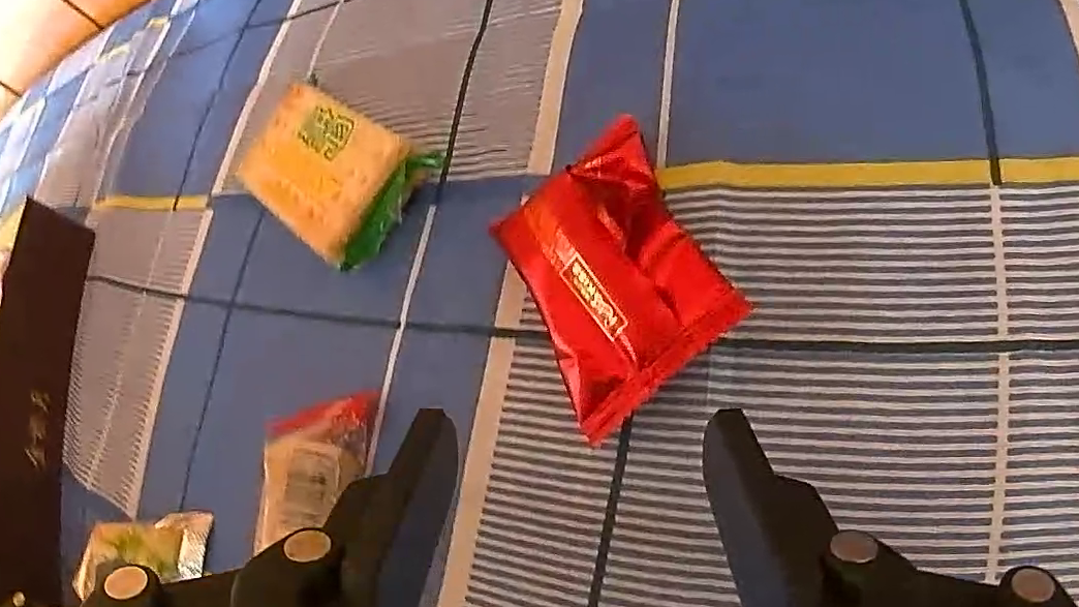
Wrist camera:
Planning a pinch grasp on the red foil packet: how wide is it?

Roughly 4.2 centimeters

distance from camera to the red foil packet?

Roughly 15.0 centimeters

